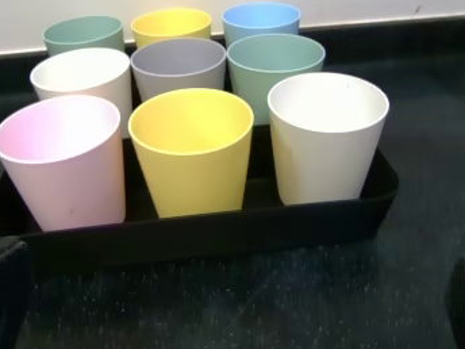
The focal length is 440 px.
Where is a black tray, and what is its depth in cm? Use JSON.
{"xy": [269, 225], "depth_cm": 27.0}
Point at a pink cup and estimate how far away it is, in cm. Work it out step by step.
Position in the image: (56, 141)
Edge pixels: (52, 99), (67, 228)
Apparent size = sqrt((67 - 52)**2 + (228 - 99)**2) = 130 px
Actual size ~ 8.4 cm
Distance from the camera = focal length * actual size / apparent size = 440 * 8.4 / 130 = 28.4 cm
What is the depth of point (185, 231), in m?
0.266
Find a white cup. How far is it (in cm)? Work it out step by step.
Position in the image: (326, 104)
Edge pixels: (325, 73), (337, 199)
Apparent size = sqrt((337 - 325)**2 + (199 - 73)**2) = 127 px
Actual size ~ 8.3 cm
Distance from the camera = focal length * actual size / apparent size = 440 * 8.3 / 127 = 28.8 cm
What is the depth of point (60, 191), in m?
0.246
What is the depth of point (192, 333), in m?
0.243
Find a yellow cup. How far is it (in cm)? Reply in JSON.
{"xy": [191, 123], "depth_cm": 29.6}
